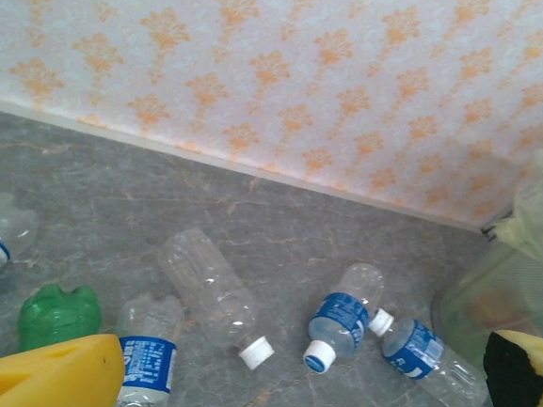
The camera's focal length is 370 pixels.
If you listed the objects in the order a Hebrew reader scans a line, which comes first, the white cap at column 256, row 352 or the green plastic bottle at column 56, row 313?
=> The white cap
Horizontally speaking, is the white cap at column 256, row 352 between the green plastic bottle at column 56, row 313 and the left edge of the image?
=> No
